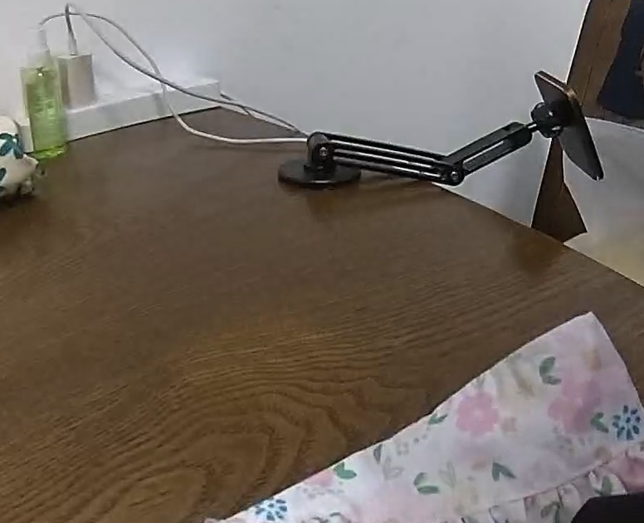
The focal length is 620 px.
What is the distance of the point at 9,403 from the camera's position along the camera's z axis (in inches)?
8.84

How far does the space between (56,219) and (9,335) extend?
0.479 ft

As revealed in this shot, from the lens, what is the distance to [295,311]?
0.28m

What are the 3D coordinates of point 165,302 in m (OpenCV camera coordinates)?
(-0.075, 0.018, 0.292)

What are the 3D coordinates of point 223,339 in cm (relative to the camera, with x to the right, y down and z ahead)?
(-4.2, 3.3, 26.2)

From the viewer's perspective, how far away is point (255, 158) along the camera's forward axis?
0.49 meters

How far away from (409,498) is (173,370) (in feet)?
0.41

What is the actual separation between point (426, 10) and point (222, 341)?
0.71 meters

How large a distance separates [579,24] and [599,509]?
1.07m

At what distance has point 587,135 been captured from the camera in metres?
0.43

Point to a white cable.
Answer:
(222,140)

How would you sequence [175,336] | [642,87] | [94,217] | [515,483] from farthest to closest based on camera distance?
1. [642,87]
2. [94,217]
3. [175,336]
4. [515,483]

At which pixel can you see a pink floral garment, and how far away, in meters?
(519, 449), 0.153 meters

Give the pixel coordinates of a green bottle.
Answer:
(46, 96)

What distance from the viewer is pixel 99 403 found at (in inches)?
8.85

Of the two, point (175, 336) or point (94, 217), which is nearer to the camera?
point (175, 336)

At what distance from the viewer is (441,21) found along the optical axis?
0.84 metres

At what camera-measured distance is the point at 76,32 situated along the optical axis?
58.3 centimetres

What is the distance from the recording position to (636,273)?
58.1 cm

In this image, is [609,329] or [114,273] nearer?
[609,329]
